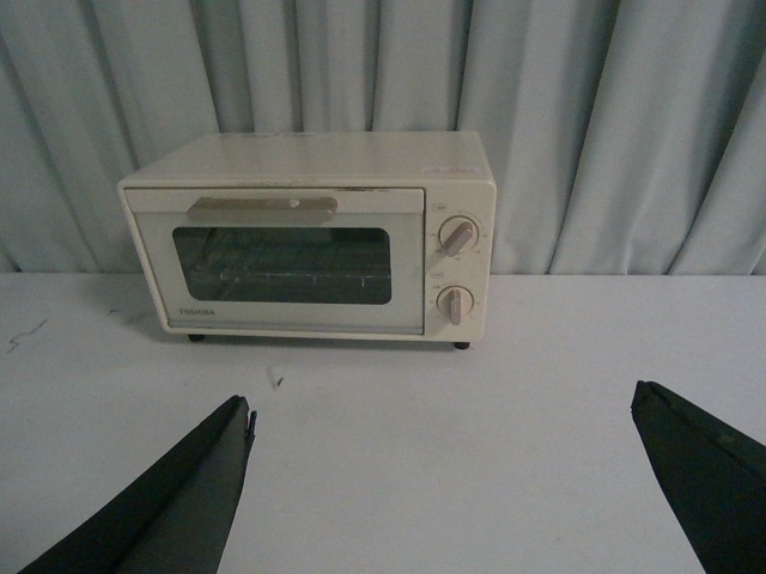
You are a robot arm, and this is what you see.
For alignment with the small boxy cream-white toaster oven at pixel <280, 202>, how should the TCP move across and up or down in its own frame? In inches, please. left 3.7 in; down 2.5 in
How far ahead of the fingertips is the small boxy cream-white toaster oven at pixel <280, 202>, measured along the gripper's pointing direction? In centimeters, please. around 30.1 cm
